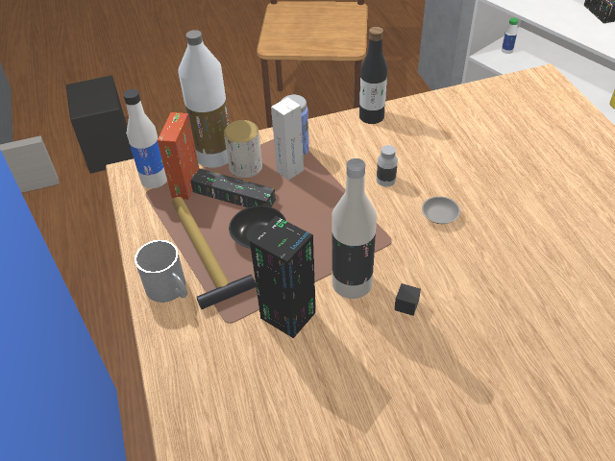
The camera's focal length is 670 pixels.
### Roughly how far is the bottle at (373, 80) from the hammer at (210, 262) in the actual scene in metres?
0.56

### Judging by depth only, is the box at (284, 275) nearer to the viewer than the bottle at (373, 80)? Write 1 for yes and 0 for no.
1

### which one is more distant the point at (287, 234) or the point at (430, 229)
point at (430, 229)

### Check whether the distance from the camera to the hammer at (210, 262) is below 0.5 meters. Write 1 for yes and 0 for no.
0

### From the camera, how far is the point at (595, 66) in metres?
2.47

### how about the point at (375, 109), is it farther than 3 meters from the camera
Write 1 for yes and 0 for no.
0

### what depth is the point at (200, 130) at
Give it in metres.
1.42

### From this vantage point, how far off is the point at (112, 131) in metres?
2.78

